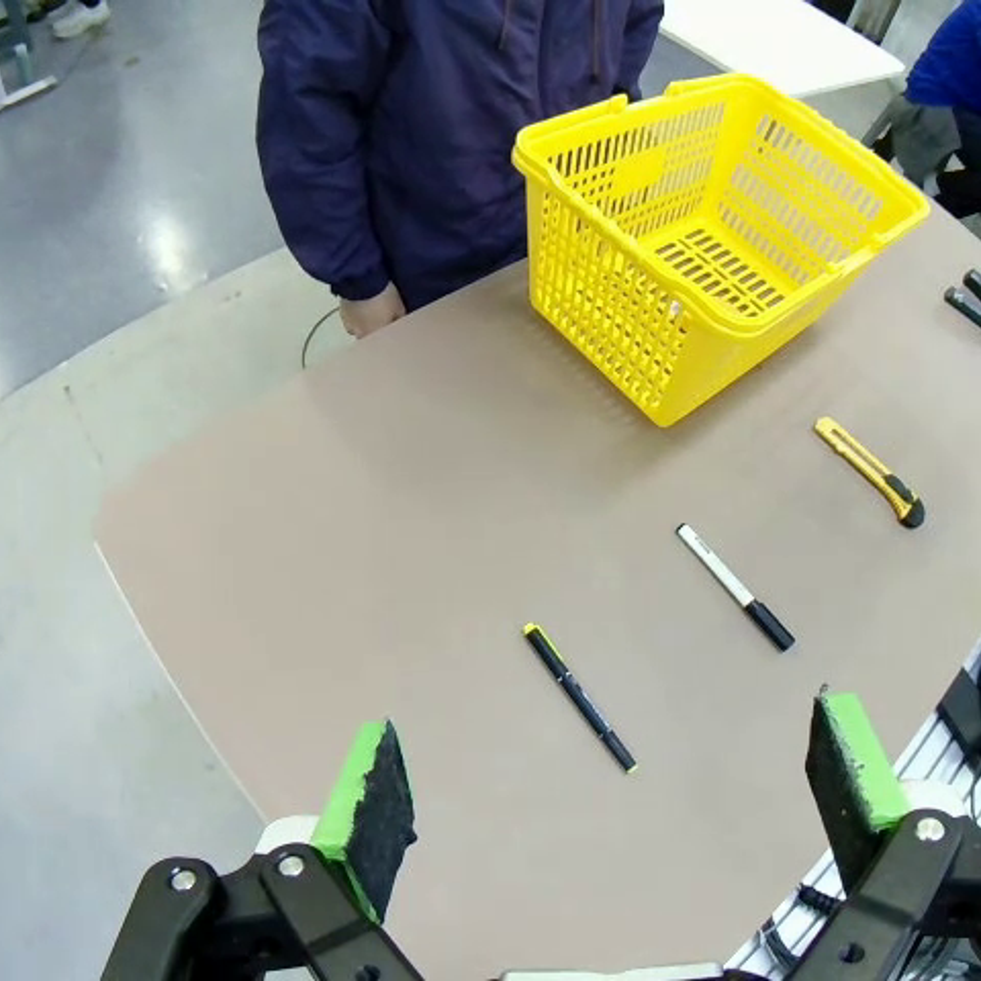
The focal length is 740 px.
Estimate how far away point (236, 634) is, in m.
0.508
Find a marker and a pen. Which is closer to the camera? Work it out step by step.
Marker: at (738, 585), depth ≈ 59.8 cm
Pen: at (581, 697), depth ≈ 52.7 cm
Comparison: 52.7 < 59.8
Closer to the camera: pen
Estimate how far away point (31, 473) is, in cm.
143.9
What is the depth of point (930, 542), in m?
0.666
